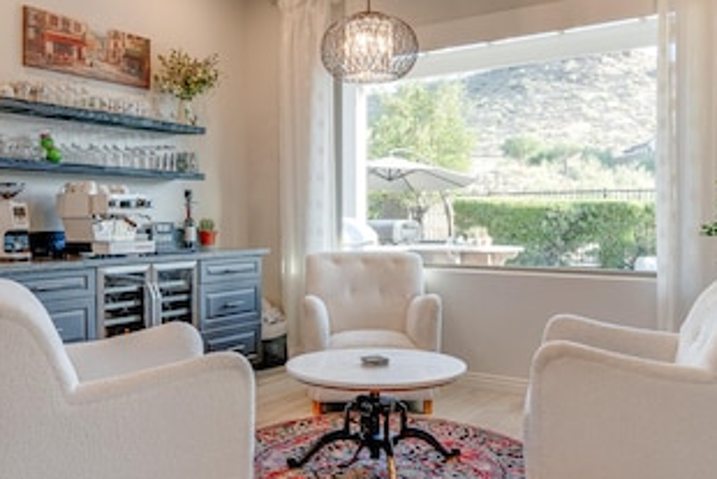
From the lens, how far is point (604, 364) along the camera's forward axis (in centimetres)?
237

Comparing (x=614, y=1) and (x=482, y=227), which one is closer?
(x=614, y=1)

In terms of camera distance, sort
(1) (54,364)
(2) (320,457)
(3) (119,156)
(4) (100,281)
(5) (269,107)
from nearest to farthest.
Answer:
(1) (54,364), (2) (320,457), (4) (100,281), (3) (119,156), (5) (269,107)

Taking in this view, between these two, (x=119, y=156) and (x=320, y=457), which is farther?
(x=119, y=156)

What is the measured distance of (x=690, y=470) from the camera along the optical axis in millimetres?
2325

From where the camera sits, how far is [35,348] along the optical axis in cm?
195

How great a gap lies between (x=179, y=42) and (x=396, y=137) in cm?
178

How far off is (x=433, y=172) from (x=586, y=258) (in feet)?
4.09

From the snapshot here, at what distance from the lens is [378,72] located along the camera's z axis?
3496 mm

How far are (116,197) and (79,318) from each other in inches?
31.4

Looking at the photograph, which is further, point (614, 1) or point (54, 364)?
point (614, 1)

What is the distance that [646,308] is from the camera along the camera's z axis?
4078 millimetres

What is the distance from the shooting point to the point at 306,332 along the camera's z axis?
4005mm

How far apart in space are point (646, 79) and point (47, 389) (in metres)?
3.76

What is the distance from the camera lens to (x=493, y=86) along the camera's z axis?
4815mm

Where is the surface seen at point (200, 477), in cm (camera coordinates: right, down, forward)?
(-52, 78, 223)

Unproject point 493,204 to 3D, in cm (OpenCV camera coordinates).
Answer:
(93, -24, 481)

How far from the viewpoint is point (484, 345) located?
4.60 m

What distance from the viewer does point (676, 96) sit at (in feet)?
12.6

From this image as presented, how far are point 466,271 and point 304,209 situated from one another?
130 centimetres

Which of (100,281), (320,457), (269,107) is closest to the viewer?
(320,457)

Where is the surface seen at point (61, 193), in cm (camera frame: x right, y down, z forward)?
(-185, -29, 414)

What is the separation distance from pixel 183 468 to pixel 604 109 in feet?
11.3
